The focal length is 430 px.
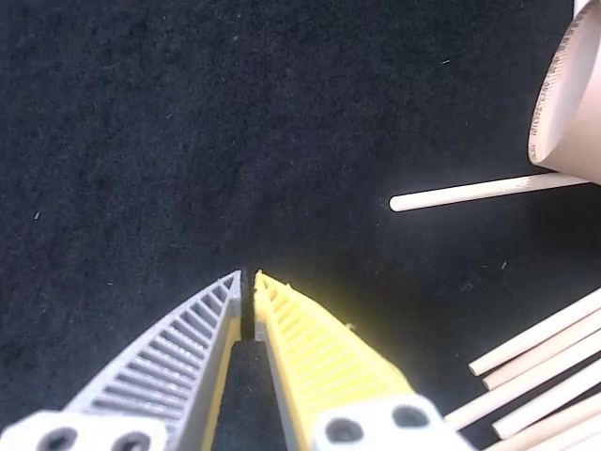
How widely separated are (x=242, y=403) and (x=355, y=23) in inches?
6.18

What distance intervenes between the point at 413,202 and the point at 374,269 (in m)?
0.030

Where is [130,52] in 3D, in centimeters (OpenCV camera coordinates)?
(-6.7, -7.1, 18.0)

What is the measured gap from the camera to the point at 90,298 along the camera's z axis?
162 millimetres

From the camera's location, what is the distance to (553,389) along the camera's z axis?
152 mm

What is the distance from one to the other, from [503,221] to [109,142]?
0.518 feet

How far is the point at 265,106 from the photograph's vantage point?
0.571 ft

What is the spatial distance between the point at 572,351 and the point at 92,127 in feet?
0.663

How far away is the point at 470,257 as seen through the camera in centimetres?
16.1

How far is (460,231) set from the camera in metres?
0.163

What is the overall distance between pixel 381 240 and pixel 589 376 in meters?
0.087

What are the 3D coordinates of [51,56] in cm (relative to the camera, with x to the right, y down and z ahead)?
(-10.1, -6.9, 18.1)

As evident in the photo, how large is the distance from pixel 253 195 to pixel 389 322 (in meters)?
0.070

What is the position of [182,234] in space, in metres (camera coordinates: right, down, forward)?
(-0.042, 0.006, 0.165)

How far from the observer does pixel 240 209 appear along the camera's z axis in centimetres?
16.7

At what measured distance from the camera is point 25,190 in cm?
17.1

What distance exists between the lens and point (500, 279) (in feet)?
0.522

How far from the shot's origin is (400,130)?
17.1 cm
